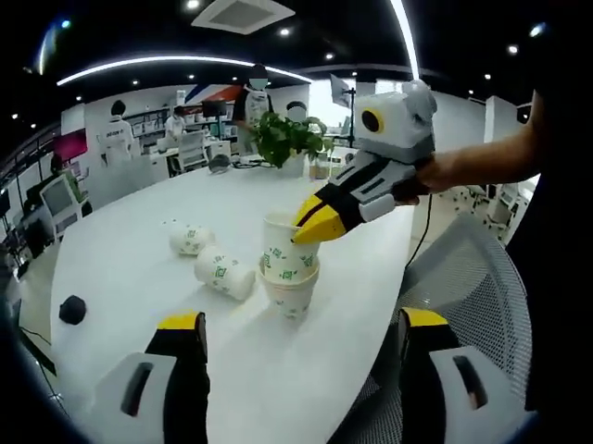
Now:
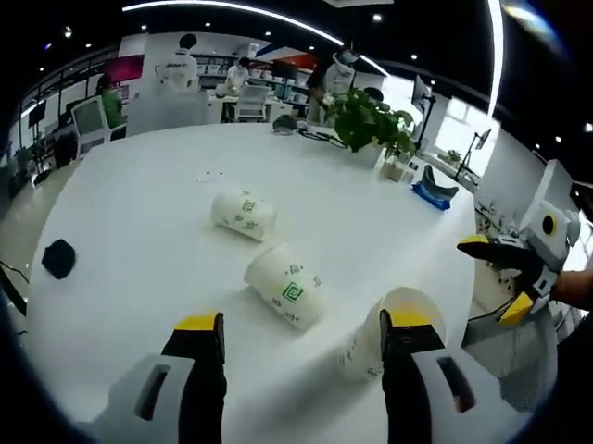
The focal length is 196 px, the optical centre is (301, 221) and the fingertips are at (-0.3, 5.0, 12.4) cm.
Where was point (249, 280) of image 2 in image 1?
[200, 278]
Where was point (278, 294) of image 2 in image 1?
[214, 276]
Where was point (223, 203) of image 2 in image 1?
[176, 237]
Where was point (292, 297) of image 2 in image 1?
[220, 275]
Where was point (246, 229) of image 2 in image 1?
[195, 250]
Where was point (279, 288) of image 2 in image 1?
[212, 273]
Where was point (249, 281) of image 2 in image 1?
[201, 279]
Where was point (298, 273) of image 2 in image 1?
[222, 260]
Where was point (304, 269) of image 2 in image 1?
[226, 257]
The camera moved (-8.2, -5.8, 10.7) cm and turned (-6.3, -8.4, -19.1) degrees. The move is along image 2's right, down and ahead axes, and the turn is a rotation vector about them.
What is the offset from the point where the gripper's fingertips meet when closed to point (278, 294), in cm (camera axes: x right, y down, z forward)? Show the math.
Same point in image 1: (214, 276)
Lens distortion: small
Without the rotation = (214, 276) rotated by (6.3, 8.4, 19.1) degrees = (239, 227)
Shift in y = 227 − 294 = -67 px
Pixels from centre = 227 − 221 = 6 px
Depth = (focal length × move down − pixels from centre × move ahead) ÷ shift = (196 × (-5.8) − 6 × 10.7) ÷ (-67) = (-1136.8 − 64.2) ÷ (-67) = -1201 ÷ (-67) = 17.9 cm
Right of the camera ≈ -2.2 cm
Down from the camera ≈ 7.1 cm
From the fingertips = (right, down, depth) − fingertips = (-2.2, 7.1, 17.9) − (-0.3, 5.0, 12.4) = (-1.9, 2.1, 5.5) cm
Would closing now pinch that exact spot? no
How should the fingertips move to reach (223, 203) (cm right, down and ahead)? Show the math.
Same point in image 1: (176, 237)
Lens distortion: too large to triangulate
Depth ≈ 25.8 cm
Right of the camera ≈ -10.8 cm
Down from the camera ≈ -2.5 cm
From the fingertips = (right, down, depth) − fingertips = (-10.8, -2.5, 25.8) − (-0.3, 5.0, 12.4) = (-10.5, -7.5, 13.4) cm
Would closing now pinch that exact spot? no
